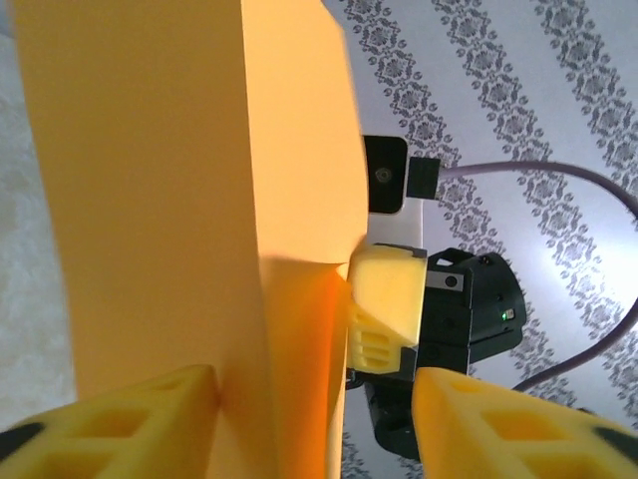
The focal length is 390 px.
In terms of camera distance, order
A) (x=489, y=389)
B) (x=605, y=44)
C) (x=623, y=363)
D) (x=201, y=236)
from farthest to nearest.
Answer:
(x=623, y=363)
(x=605, y=44)
(x=201, y=236)
(x=489, y=389)

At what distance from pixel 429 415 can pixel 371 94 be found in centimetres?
66.7

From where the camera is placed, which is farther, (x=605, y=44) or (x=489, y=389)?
(x=605, y=44)

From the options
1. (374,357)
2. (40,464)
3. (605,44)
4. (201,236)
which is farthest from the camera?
(605,44)

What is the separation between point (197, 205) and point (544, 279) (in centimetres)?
71.7

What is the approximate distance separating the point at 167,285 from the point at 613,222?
0.767 m

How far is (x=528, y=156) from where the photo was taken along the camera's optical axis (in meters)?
0.652

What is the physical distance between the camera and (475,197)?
67.1 centimetres

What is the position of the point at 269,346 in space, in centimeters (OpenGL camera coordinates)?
(-1.0, -2.5, -9.4)

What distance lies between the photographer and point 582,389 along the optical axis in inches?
26.68

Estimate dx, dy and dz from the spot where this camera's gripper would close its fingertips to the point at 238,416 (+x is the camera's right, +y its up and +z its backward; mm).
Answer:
(-19, -9, -3)

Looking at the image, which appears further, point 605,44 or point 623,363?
point 623,363

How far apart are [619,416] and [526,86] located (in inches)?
23.20

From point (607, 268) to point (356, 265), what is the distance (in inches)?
28.08

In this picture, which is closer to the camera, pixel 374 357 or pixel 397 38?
pixel 374 357

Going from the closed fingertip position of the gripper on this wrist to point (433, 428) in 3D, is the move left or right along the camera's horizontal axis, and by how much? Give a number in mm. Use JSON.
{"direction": "right", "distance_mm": 24}

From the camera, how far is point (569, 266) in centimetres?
66.2

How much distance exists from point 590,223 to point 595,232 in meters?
0.018

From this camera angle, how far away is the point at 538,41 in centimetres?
63.2

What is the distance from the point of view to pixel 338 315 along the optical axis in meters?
0.127

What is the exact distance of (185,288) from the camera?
0.103 metres

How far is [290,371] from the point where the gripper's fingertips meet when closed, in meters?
0.009

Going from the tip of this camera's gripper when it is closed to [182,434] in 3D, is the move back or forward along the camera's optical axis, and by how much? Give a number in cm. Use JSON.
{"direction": "back", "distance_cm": 2.3}

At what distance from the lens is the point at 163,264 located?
105 mm

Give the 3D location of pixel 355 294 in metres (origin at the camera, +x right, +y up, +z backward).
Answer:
(0.014, -0.017, -0.130)

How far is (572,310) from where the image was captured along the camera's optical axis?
670 millimetres

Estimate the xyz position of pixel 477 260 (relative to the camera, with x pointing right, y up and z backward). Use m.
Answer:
(0.117, -0.013, -0.279)
